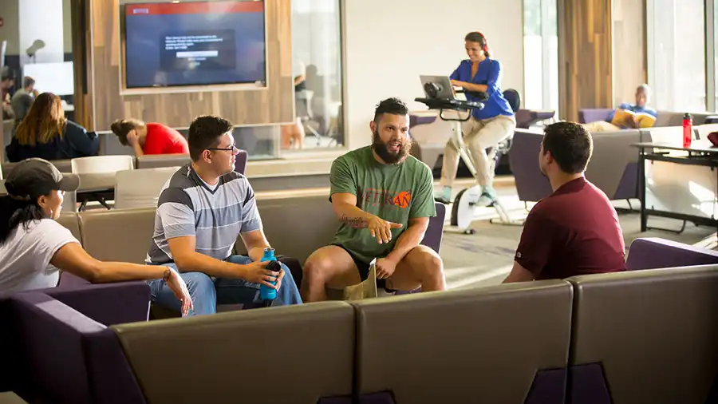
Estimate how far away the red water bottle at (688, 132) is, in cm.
737.9
